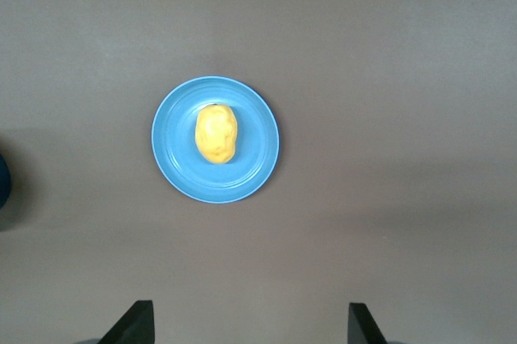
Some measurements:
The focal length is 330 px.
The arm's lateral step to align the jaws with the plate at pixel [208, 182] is 9.8 centimeters left.
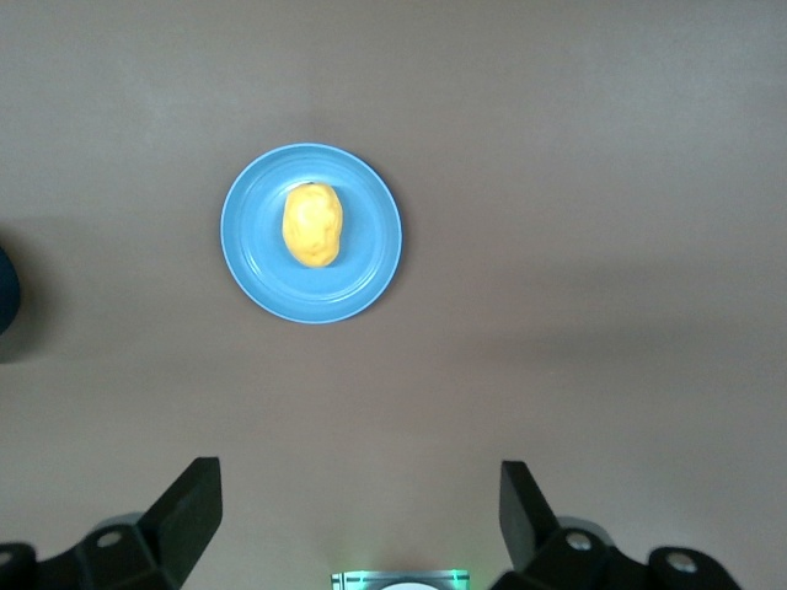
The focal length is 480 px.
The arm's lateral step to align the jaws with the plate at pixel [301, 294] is 9.6 centimeters left.
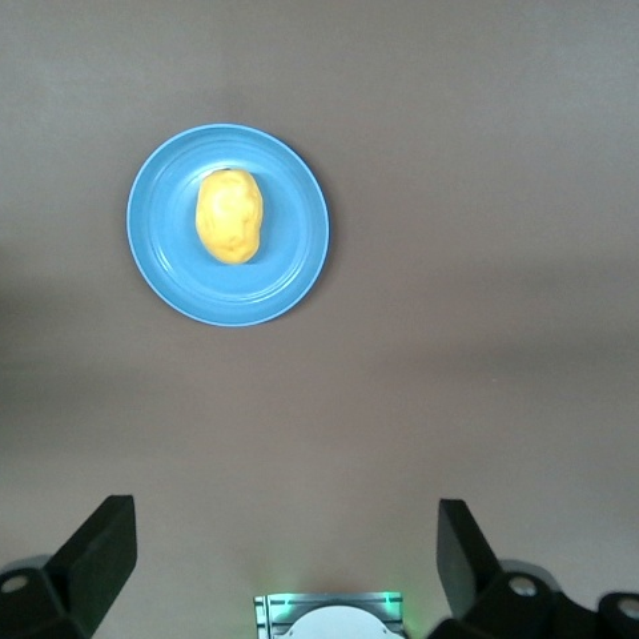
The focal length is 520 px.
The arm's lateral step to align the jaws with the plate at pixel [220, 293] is 9.6 centimeters left.
